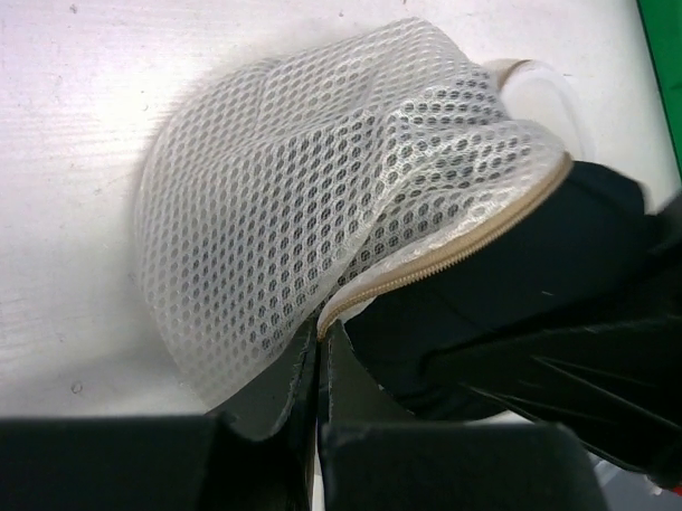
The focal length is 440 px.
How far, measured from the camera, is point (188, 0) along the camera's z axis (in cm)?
18.1

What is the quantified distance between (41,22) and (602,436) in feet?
0.793

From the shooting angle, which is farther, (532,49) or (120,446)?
(532,49)

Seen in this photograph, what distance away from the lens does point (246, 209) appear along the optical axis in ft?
0.485

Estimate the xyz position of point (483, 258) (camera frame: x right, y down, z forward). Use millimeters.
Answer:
(48, 1, 144)

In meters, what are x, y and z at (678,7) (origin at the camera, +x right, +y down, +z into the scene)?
(0.272, -0.201, 0.341)

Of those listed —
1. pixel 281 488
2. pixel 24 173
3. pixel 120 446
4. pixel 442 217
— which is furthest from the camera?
pixel 24 173

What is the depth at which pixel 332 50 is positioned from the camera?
17.5 centimetres

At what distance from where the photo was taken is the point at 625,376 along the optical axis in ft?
0.434

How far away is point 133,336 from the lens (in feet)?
0.594

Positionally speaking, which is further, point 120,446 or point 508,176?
point 508,176

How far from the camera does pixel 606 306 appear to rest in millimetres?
131

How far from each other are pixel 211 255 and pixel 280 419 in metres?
0.093

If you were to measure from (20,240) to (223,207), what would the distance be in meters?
0.076

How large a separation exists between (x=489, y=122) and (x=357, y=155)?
46mm

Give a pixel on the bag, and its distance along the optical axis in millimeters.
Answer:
[280,183], 145 millimeters

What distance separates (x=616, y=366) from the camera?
0.432 ft

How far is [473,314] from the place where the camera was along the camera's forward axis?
0.476ft
